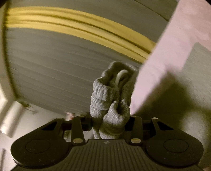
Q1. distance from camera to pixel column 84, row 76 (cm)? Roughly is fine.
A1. 136 cm, roughly.

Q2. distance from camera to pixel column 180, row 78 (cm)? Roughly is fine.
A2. 20 cm, roughly.

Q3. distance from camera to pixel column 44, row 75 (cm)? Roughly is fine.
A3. 137 cm, roughly.

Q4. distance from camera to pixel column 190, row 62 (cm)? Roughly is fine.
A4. 17 cm, roughly.

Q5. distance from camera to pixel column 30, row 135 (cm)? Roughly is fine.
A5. 5 cm, roughly.

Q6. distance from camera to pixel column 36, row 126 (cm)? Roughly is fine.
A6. 175 cm, roughly.

